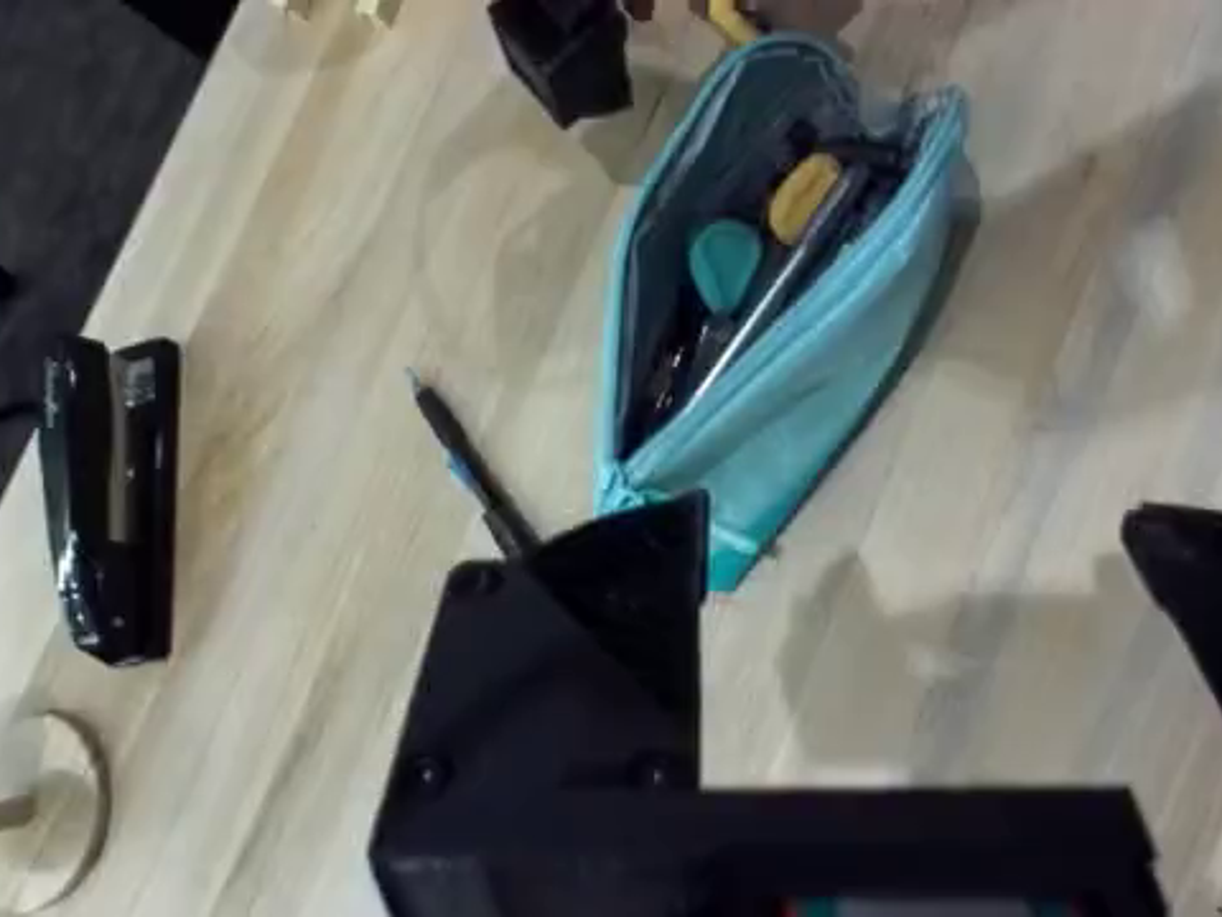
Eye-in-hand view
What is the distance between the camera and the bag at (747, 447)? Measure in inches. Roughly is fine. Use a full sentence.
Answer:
Relative to the camera, the bag at (747, 447) sits at a depth of 14in.
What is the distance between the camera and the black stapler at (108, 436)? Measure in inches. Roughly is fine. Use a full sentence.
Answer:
Relative to the camera, the black stapler at (108, 436) sits at a depth of 20in.
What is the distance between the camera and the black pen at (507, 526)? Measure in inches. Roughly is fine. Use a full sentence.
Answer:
Relative to the camera, the black pen at (507, 526) sits at a depth of 17in.
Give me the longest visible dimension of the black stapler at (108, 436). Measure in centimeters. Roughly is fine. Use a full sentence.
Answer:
The span of the black stapler at (108, 436) along its longest direction is 17cm.
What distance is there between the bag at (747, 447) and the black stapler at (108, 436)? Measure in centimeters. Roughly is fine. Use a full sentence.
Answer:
The Euclidean distance from the bag at (747, 447) to the black stapler at (108, 436) measures 37cm.
